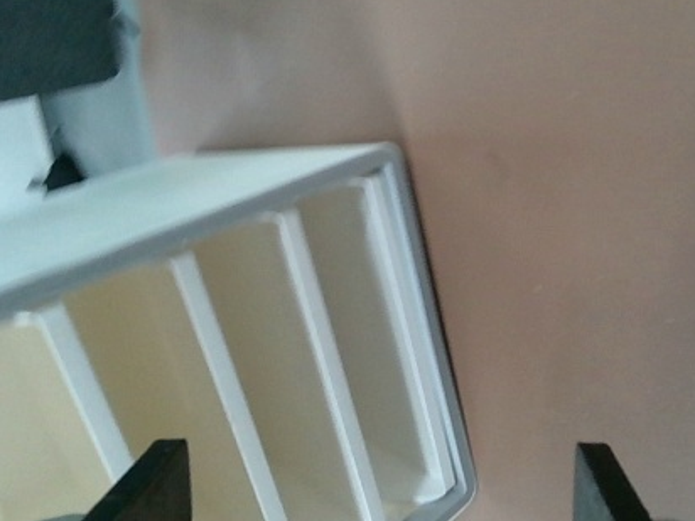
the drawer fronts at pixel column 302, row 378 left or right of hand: left
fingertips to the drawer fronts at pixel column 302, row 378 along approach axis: 248 millimetres
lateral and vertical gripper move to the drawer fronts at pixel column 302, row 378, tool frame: left: 67 millimetres; down: 53 millimetres
